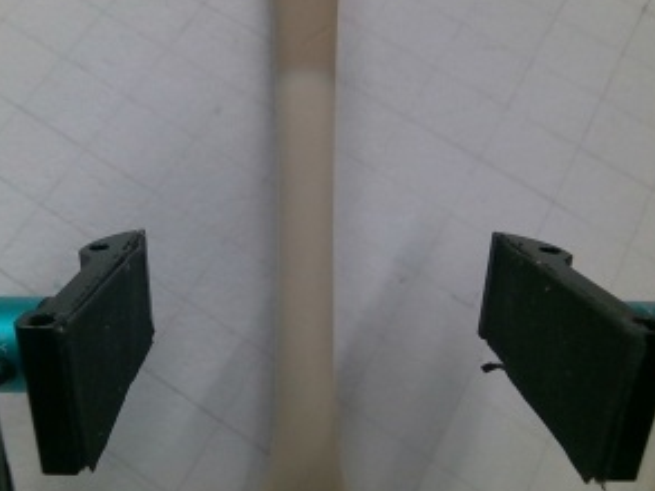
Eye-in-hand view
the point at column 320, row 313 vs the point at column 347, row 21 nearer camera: The point at column 320, row 313
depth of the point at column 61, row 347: 58 millimetres
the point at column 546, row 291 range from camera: 84 millimetres
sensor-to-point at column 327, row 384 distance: 120 millimetres
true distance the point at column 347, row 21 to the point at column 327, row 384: 108 millimetres
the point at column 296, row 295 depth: 124 millimetres
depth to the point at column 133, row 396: 111 millimetres
